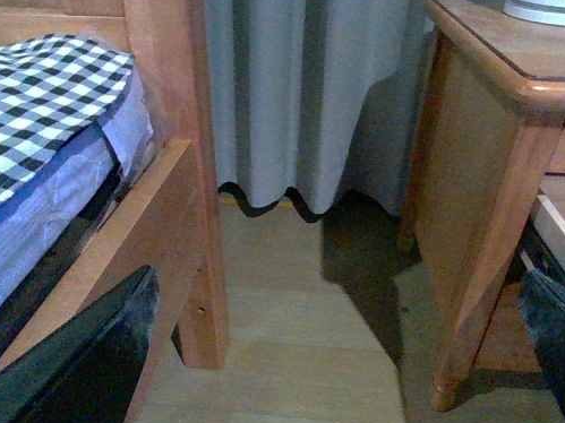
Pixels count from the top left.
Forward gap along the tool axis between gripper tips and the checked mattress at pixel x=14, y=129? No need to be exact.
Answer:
roughly 18 cm
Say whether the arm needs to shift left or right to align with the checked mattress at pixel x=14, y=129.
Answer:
left
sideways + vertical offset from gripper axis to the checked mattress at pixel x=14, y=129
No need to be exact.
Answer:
left: 18 cm, down: 4 cm
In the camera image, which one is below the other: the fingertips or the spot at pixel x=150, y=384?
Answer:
the spot at pixel x=150, y=384
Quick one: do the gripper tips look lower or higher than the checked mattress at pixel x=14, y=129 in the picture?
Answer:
lower
